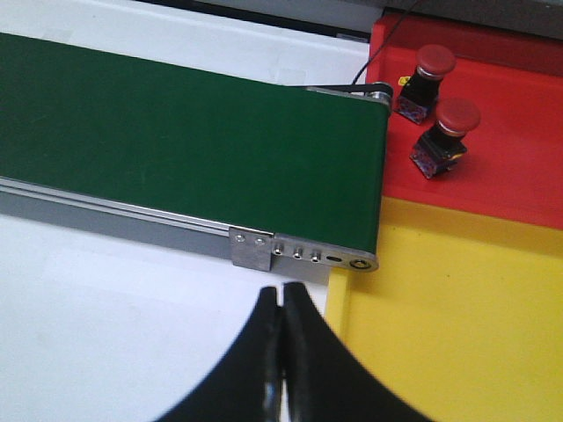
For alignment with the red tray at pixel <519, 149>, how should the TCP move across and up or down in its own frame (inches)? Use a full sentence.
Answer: The sideways and vertical offset from the gripper's axis to the red tray at pixel <519, 149> is 9.8 inches right and 1.6 inches down.
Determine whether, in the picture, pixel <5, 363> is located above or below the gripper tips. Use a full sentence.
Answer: In the picture, pixel <5, 363> is below the gripper tips.
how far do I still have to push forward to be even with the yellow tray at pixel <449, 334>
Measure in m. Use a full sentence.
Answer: Along where the gripper points, the separation between its tips and the yellow tray at pixel <449, 334> is 0.198 meters.
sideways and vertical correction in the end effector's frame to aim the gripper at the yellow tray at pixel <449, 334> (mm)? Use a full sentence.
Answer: In the end effector's frame, pointing the fingers straight at the yellow tray at pixel <449, 334> calls for a shift of 135 millimeters right and 156 millimeters down.
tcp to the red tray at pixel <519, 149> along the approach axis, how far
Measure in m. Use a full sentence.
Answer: The forward offset of the red tray at pixel <519, 149> from the gripper's fingertips along the approach axis is 0.355 meters.
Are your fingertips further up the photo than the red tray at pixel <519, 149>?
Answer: No.
